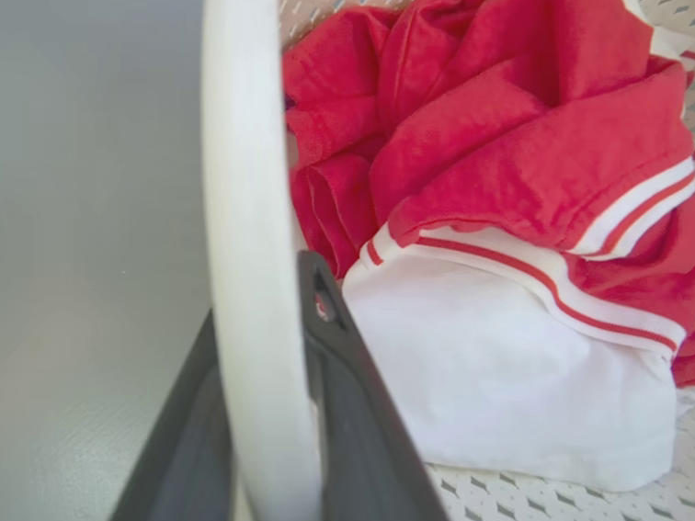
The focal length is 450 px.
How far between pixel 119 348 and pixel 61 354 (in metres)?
0.025

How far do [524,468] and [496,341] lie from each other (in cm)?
5.2

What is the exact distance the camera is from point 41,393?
0.578 ft

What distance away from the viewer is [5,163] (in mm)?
160

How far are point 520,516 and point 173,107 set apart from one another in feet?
0.683

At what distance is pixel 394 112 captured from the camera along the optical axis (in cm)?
17.1

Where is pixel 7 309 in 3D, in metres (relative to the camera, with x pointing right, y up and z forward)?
(-0.143, -0.021, 0.167)

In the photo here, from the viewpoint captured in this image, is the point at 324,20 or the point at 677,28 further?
the point at 677,28

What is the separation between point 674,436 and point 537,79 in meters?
0.137

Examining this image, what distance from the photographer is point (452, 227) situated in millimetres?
161

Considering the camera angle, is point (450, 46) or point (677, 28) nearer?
point (450, 46)

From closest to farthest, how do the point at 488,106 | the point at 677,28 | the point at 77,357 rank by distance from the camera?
1. the point at 488,106
2. the point at 77,357
3. the point at 677,28

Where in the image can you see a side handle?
[252,201]

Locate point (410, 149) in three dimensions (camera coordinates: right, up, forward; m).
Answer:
(0.021, 0.038, 0.159)

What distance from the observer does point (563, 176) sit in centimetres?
14.4

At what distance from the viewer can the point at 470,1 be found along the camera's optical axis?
16.5 centimetres

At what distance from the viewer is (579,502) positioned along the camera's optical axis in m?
0.176

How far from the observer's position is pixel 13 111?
16.0 cm
